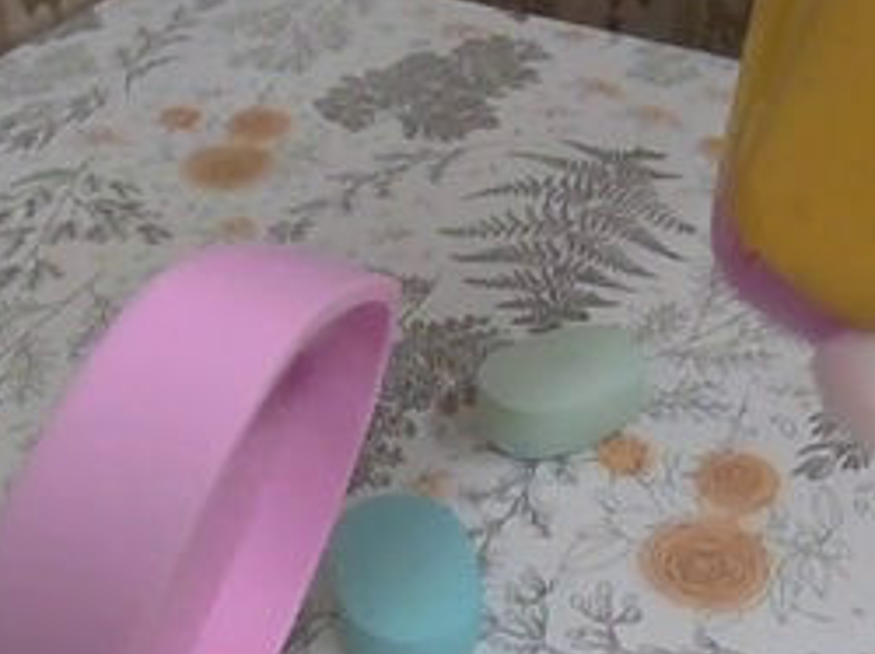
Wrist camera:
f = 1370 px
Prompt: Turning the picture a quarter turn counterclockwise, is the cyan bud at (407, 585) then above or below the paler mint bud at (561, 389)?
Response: Below.

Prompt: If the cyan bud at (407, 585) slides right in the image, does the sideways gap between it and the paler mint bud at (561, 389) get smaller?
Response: Yes.

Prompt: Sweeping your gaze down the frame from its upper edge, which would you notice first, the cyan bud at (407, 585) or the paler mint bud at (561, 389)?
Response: The paler mint bud.

